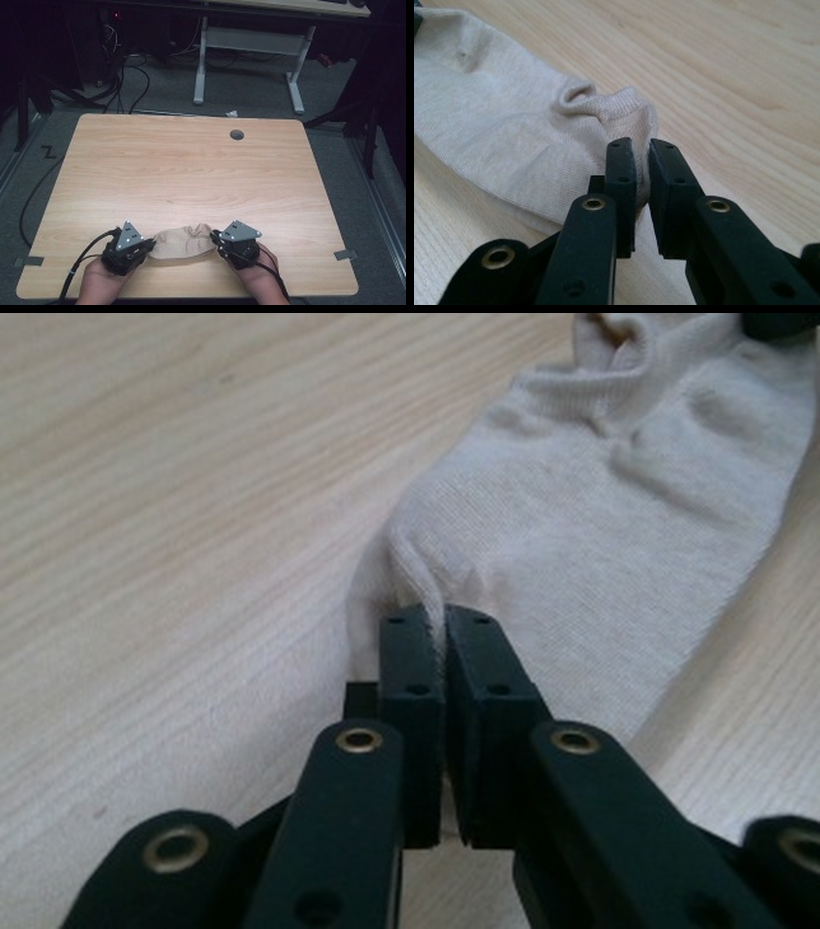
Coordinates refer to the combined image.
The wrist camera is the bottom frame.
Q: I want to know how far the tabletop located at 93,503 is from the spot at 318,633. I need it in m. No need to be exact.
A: 0.08 meters
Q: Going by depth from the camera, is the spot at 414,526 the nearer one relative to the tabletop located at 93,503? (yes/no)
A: yes
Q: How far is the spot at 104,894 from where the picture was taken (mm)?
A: 50 millimeters
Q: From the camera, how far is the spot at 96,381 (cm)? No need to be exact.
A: 19 centimeters
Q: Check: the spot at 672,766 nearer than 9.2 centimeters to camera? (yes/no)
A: no
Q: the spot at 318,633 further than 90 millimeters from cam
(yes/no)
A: yes
